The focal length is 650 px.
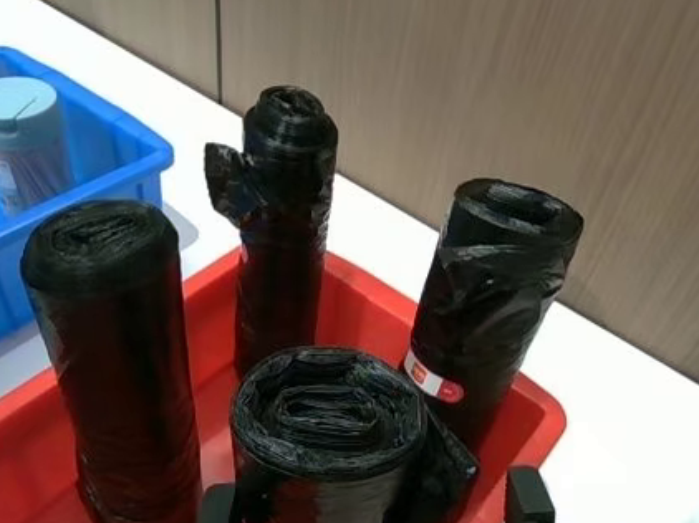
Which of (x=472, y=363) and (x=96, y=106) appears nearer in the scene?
(x=472, y=363)

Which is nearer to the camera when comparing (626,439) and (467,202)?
(467,202)

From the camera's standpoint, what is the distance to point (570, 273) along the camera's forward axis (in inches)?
16.88

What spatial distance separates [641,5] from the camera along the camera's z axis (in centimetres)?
32.4

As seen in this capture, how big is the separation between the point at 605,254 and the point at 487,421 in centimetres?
18.3

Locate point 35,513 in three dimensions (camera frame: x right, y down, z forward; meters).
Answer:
(-0.138, 0.111, 0.281)

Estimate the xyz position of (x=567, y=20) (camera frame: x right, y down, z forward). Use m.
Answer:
(0.116, -0.128, 0.350)

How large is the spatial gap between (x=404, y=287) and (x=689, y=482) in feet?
0.64

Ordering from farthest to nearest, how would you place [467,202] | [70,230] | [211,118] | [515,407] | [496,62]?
[211,118] > [496,62] > [515,407] > [467,202] > [70,230]

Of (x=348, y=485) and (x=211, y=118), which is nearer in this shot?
(x=348, y=485)

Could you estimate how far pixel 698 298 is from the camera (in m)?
0.38

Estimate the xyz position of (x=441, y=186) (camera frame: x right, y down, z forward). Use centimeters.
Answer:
(6.5, -5.2, 45.8)

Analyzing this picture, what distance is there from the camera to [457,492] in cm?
16.0

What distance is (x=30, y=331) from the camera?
14.28 inches

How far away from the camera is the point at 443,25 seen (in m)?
0.40

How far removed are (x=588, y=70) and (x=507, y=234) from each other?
0.612ft

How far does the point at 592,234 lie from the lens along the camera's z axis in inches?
15.86

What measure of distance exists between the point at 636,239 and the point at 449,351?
20.3 centimetres

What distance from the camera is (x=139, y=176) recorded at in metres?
0.37

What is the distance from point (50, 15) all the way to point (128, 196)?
37.0cm

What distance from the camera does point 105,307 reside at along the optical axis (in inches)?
7.29

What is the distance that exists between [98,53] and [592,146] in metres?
0.45

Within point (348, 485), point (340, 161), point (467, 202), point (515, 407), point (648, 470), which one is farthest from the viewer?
point (340, 161)
